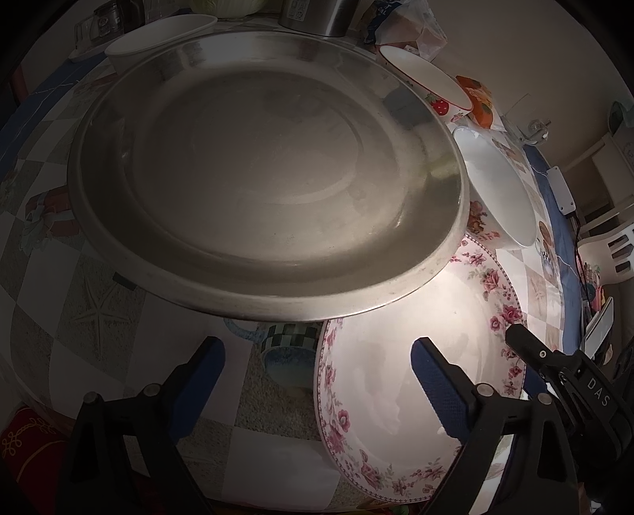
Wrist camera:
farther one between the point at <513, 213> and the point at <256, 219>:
the point at <513, 213>
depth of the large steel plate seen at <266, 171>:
120 millimetres
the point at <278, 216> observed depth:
115 millimetres
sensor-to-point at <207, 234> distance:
104 millimetres
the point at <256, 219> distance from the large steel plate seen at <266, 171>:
30 millimetres
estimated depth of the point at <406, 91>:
144 millimetres
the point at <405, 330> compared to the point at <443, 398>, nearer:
the point at <443, 398>
